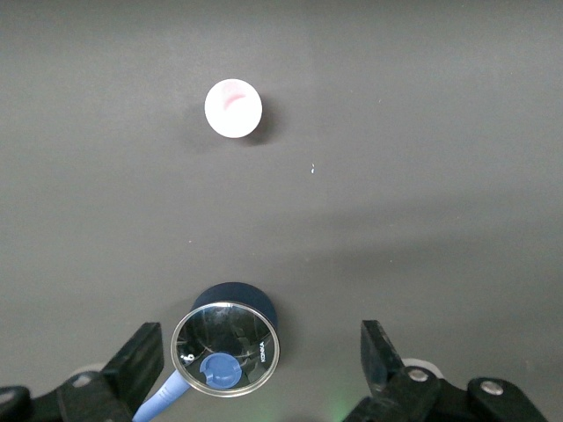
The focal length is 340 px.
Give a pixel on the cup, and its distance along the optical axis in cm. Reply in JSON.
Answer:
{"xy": [233, 108], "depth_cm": 52.5}

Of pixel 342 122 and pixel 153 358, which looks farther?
pixel 342 122

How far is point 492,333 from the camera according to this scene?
631mm

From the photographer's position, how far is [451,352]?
63.9 cm

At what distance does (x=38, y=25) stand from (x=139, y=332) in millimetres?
573

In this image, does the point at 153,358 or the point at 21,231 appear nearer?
the point at 153,358

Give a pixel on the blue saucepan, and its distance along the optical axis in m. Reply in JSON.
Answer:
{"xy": [237, 292], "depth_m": 0.578}

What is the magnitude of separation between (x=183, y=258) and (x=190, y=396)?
0.928ft

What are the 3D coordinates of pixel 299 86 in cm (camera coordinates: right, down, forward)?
(2.3, -19.8, 52.5)

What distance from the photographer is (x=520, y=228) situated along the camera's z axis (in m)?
0.583

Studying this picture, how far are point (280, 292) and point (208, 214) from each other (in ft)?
0.609

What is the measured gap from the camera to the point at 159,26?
502mm

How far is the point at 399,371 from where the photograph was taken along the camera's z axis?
110 mm

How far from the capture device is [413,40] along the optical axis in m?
0.510

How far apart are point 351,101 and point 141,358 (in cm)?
49.1

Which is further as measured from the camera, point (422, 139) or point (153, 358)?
point (422, 139)

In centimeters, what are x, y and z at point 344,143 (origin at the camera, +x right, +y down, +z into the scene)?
(9.6, -11.4, 54.6)

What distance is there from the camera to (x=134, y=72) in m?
0.516

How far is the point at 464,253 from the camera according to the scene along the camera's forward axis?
0.593 m
